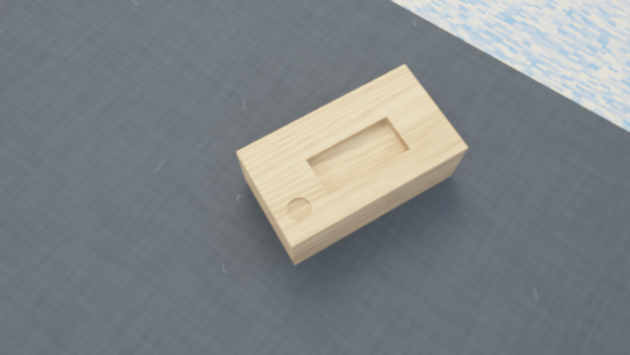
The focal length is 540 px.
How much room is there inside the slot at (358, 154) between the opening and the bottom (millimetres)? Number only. 10
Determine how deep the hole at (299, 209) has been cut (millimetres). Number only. 4
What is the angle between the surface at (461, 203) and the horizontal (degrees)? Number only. 0
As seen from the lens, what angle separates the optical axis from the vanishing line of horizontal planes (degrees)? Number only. 68
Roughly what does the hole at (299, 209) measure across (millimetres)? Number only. 21
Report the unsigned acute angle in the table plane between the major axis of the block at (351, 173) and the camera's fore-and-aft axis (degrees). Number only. 60
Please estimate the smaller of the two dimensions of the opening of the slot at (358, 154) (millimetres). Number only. 38
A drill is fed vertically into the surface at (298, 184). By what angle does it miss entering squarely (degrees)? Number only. 0
